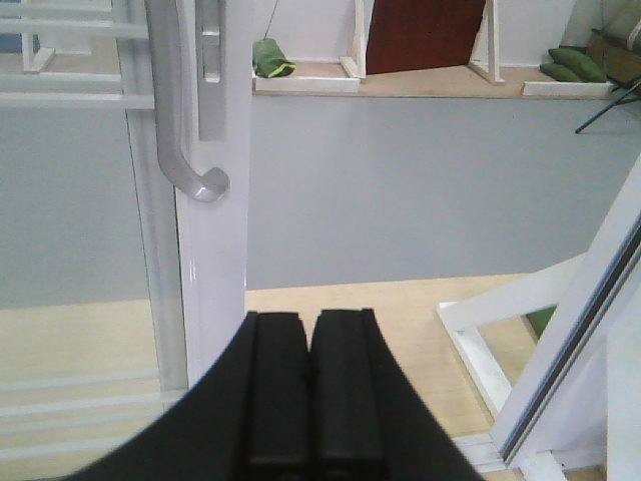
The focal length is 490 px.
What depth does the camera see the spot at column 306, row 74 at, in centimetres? 286.9 centimetres, roughly.
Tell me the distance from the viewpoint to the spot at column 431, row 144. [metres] 2.354 metres or so.
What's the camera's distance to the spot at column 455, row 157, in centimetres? 227.1 centimetres, roughly.
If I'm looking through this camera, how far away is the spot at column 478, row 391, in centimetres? Looks like 120.9 centimetres.
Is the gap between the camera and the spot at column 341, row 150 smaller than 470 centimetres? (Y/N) Y
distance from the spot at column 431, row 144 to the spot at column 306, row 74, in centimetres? Roughly 92.0 centimetres.
